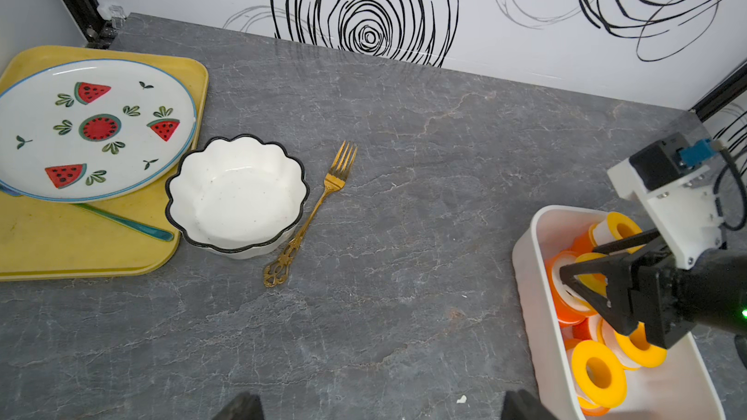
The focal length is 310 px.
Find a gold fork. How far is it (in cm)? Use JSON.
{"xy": [278, 268], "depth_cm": 33.9}
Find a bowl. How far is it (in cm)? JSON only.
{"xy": [237, 189], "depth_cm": 36.8}
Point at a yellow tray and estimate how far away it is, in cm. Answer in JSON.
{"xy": [50, 253], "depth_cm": 30.4}
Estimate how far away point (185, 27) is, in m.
0.493
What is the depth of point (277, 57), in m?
0.503
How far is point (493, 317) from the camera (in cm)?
36.6
